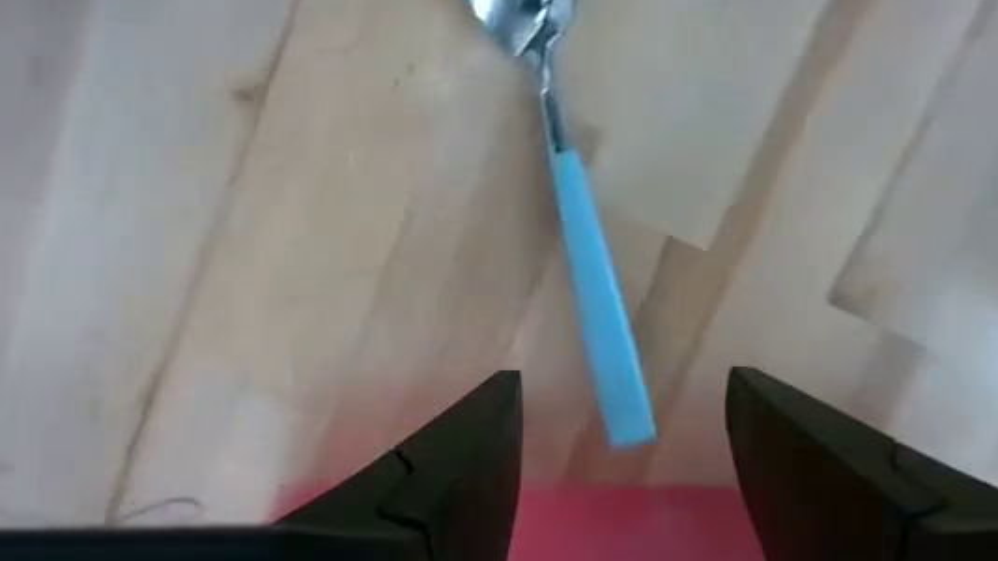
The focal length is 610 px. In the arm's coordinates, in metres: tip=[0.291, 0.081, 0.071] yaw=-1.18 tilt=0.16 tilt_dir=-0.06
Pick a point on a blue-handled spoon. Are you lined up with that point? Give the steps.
Blue-handled spoon: at (584, 303)
Spot straight below the gripper: (599, 308)
Gap right in the picture ≈ -0.004 m
Gap up in the picture ≈ 0.001 m
Picture right, in the arm's axes = (cos(yaw), sin(yaw)) = (cos(-1.18), sin(-1.18)) = (0.381, -0.925)
Picture up, in the arm's axes = (-sin(yaw), cos(yaw)) = (0.925, 0.381)
Move = gap right × picture right + gap up × picture up = -0.004 × (0.381, -0.925) + 0.001 × (0.925, 0.381) = (-0.001, 0.004) m
Target = tip + move = (0.291, 0.081) + (-0.001, 0.004) = (0.290, 0.085) m
Length of the move = √((-0.001)² + 0.004²) = 0.004 m
Lined up (within 0.02 m)? 0.004 < 0.02, so yes
